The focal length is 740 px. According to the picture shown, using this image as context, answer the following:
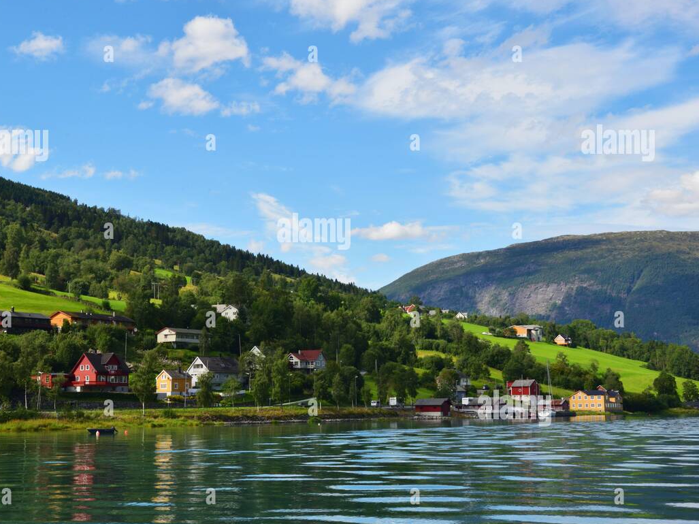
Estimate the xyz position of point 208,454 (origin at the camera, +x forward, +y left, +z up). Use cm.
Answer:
(6278, 1212, -1650)

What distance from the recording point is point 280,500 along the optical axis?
3434cm

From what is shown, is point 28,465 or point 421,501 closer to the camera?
point 421,501

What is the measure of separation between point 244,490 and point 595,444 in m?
47.9

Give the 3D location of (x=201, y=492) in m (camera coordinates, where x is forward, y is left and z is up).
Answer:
(37.26, 7.54, -11.74)

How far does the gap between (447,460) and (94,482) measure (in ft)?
87.6

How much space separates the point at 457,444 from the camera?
76.3m

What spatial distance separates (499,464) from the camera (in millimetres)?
52628

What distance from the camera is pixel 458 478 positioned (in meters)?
43.7

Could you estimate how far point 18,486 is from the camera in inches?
1568

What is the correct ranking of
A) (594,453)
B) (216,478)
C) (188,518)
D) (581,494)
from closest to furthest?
1. (188,518)
2. (581,494)
3. (216,478)
4. (594,453)

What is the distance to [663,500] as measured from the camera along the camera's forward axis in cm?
3429

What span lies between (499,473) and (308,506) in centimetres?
1776

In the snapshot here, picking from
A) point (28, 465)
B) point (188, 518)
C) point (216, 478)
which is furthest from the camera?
point (28, 465)

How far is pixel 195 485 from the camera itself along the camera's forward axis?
40246 mm

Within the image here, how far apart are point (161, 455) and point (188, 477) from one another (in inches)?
718

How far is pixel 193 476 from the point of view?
44.8 meters

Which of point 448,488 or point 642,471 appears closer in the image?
point 448,488

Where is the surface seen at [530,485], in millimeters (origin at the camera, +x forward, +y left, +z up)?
(39628, -9584, -11857)

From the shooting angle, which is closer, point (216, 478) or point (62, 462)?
point (216, 478)

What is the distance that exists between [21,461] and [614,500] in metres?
42.9

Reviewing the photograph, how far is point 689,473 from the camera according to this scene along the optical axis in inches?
1814

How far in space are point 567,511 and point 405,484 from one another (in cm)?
1145
